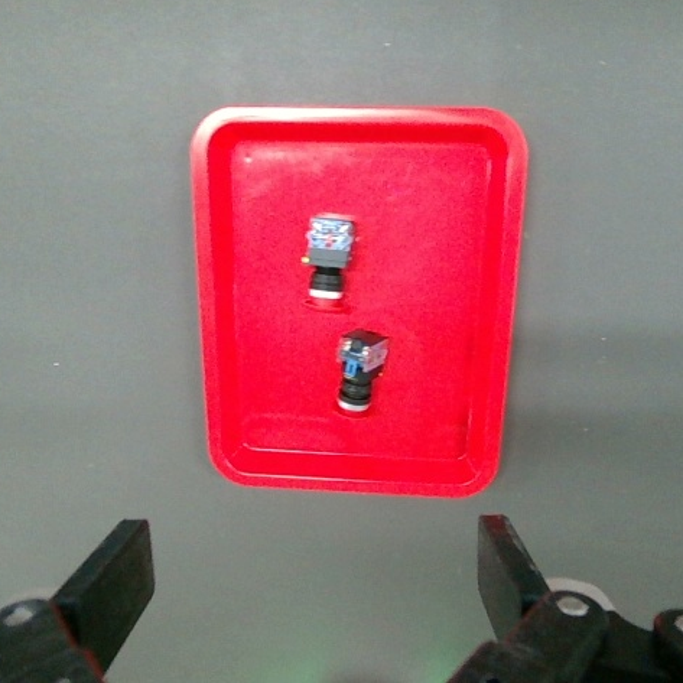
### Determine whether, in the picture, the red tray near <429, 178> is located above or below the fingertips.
above

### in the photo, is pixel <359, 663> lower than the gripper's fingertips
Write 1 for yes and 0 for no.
1

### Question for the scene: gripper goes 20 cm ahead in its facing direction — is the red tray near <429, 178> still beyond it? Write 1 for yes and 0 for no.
1

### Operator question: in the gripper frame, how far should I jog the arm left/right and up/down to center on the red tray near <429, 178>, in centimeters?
right: 7.4 cm, up: 17.1 cm

